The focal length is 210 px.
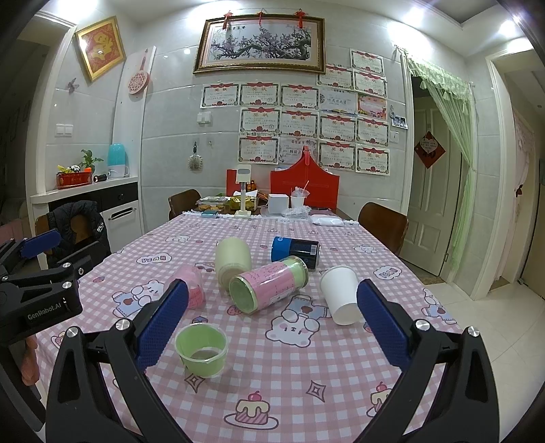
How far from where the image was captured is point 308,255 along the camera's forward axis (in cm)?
46.9

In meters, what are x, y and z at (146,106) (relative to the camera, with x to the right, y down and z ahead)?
(-1.015, -0.935, 1.297)

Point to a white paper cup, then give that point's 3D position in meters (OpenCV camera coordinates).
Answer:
(341, 298), at (0.106, 0.118, 0.296)

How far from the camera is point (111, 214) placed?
1145mm

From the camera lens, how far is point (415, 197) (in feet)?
6.70

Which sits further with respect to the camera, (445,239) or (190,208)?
(445,239)

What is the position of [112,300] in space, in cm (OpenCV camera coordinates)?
(-30.2, 14.9, 29.2)

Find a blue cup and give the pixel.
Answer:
(296, 251)

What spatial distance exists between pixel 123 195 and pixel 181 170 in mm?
489

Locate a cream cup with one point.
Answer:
(234, 260)

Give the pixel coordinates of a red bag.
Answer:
(301, 183)

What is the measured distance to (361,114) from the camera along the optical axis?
1.27m

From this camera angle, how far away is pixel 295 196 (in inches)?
41.27

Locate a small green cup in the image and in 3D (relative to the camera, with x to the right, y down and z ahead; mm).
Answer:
(202, 349), at (-95, 173, 236)

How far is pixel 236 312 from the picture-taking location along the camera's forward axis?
32.7cm

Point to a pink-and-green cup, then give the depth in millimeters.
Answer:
(269, 288), 319 millimeters

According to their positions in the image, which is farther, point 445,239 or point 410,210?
point 410,210

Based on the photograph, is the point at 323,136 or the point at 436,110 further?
the point at 436,110

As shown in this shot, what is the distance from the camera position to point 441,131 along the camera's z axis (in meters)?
1.55

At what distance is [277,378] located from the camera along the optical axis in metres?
0.20

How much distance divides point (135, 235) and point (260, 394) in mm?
1658

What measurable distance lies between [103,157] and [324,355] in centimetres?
181.1

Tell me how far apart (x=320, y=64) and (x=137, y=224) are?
1865 millimetres
